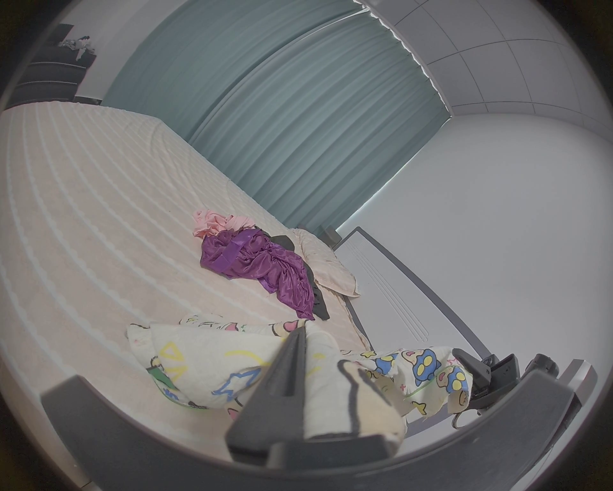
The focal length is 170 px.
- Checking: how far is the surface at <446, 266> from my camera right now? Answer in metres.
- Somewhere near 0.737 metres.
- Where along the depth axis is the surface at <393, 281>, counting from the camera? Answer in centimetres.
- 93.0 centimetres from the camera.
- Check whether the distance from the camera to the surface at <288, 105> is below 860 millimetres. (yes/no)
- no
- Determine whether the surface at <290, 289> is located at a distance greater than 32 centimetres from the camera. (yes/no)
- yes
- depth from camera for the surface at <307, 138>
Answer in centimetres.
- Maybe 140.5 centimetres.
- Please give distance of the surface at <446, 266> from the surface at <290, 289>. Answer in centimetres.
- ~84.8 centimetres
